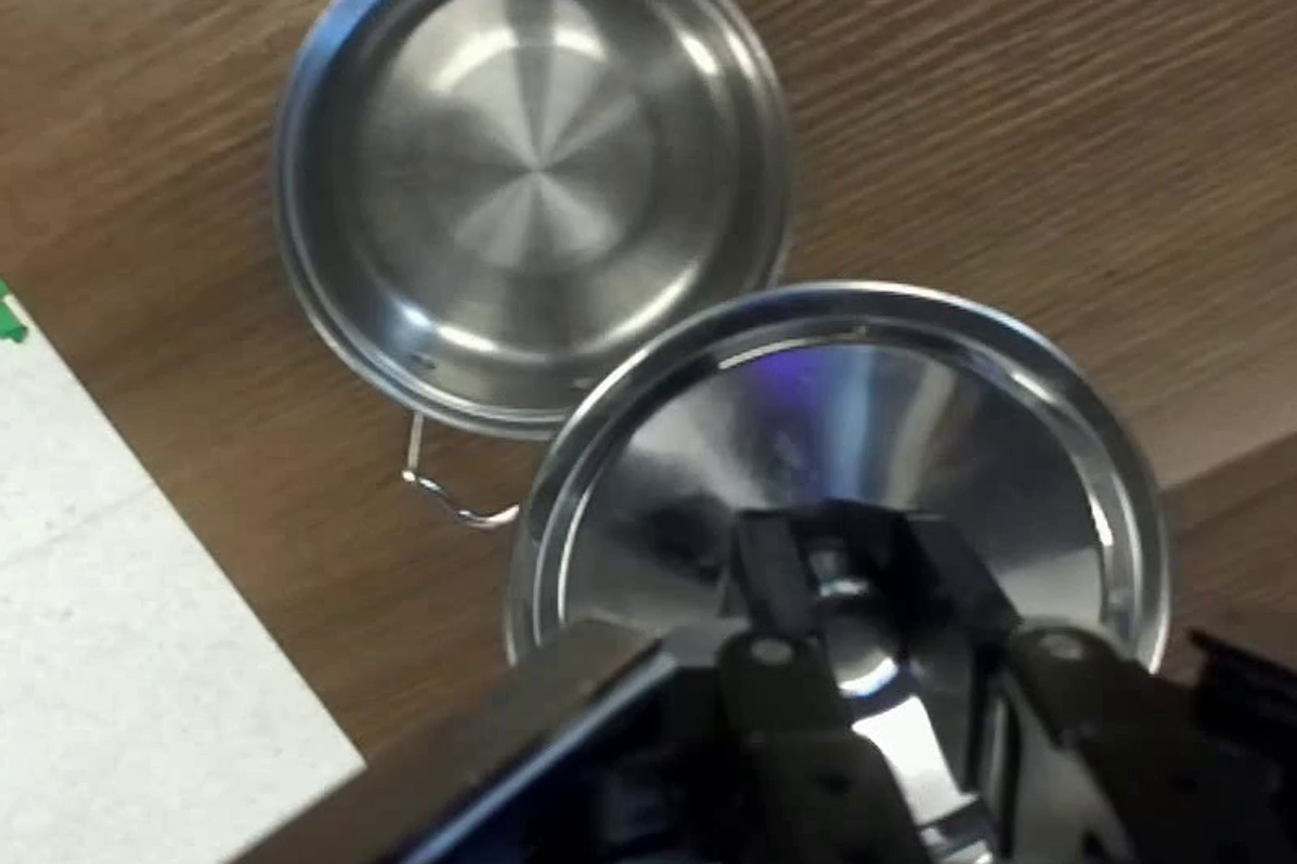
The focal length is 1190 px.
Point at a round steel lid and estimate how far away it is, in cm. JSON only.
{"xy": [881, 394], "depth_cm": 17.7}
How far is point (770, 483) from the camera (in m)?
0.180
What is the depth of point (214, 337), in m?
0.269
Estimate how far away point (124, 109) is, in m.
0.250
